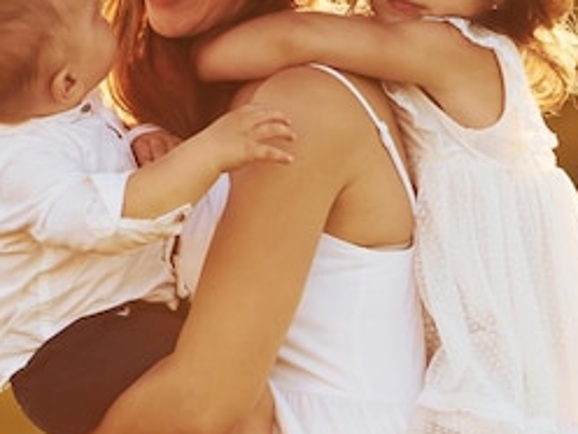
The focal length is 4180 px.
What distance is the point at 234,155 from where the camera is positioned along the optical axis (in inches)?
205

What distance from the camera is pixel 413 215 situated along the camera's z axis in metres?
5.48

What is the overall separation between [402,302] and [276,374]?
0.20 m

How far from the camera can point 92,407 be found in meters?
5.45

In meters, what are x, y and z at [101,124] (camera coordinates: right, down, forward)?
(-0.25, -0.12, 5.66)

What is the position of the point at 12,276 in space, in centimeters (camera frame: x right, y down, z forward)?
(-37, 8, 557)

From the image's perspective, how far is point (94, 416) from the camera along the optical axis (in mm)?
5463

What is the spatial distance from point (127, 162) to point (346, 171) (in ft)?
1.44

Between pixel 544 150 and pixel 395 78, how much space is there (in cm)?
37

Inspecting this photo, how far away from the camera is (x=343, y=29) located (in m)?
5.46

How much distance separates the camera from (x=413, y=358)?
5537 mm

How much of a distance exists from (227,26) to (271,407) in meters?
0.59

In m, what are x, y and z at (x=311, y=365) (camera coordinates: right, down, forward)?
(0.03, 0.19, 5.48)

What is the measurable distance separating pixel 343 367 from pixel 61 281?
393mm

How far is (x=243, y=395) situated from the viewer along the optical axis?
526cm

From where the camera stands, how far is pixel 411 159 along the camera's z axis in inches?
218

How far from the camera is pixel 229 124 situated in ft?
17.2

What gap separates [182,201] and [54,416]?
0.39 m
